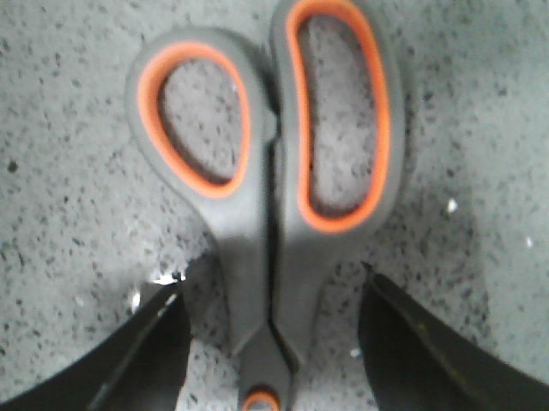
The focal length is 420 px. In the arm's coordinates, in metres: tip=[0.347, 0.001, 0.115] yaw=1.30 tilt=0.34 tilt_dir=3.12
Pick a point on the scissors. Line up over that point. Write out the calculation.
Scissors: pixel (267, 258)
Going straight down, the gripper lands at: (282, 311)
Error right in the image ≈ -0.004 m
Error up in the image ≈ 0.014 m
Image right, in the arm's axes = (cos(yaw), sin(yaw)) = (cos(1.30), sin(1.30)) = (0.267, 0.964)
Image up, in the arm's axes = (-sin(yaw), cos(yaw)) = (-0.964, 0.267)
Move = error right * image right + error up * image up = -0.004 * (0.267, 0.964) + 0.014 * (-0.964, 0.267) = (-0.015, 0.000) m
New position = tip + move = (0.347, 0.001) + (-0.015, 0.000) = (0.332, 0.001) m
Distance to move = sqrt((-0.015)^2 + 0.000^2) = 0.015 m
Lined up before moving (within 0.02 m)? 0.015 < 0.02, so yes
